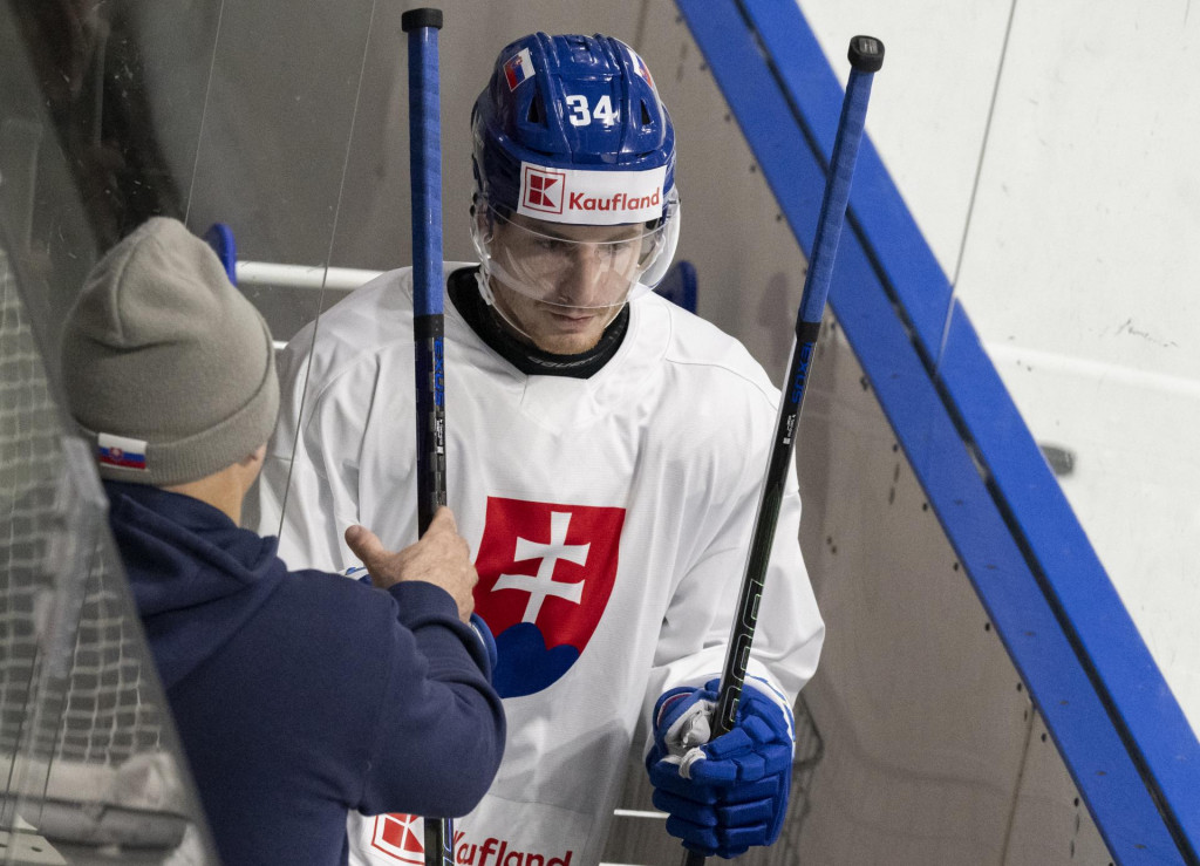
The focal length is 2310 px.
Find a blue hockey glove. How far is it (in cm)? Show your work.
Pixel: (721, 770)
Endpoints: (706, 683), (738, 853)
Apparent size = sqrt((738 - 706)**2 + (853 - 683)**2) = 173 px
Physical size ~ 23.8 cm
Distance from the camera = focal length * physical size / apparent size = 2310 * 23.8 / 173 = 317.8 cm
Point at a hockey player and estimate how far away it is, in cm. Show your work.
Pixel: (573, 471)
Endpoints: (502, 52), (688, 844)
Apparent size = sqrt((688 - 502)**2 + (844 - 52)**2) = 814 px
Physical size ~ 112.0 cm
Distance from the camera = focal length * physical size / apparent size = 2310 * 112.0 / 814 = 317.8 cm
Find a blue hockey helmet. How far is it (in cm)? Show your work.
Pixel: (578, 141)
Endpoints: (496, 61), (676, 237)
Apparent size = sqrt((676 - 496)**2 + (237 - 61)**2) = 252 px
Physical size ~ 33.0 cm
Distance from the camera = focal length * physical size / apparent size = 2310 * 33.0 / 252 = 302.5 cm
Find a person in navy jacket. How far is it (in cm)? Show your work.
Pixel: (236, 606)
Endpoints: (101, 260), (384, 812)
Apparent size = sqrt((384 - 101)**2 + (812 - 260)**2) = 620 px
Physical size ~ 63.6 cm
Distance from the camera = focal length * physical size / apparent size = 2310 * 63.6 / 620 = 237.0 cm
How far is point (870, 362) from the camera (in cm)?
404.1
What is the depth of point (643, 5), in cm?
407.1
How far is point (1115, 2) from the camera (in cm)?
396.2
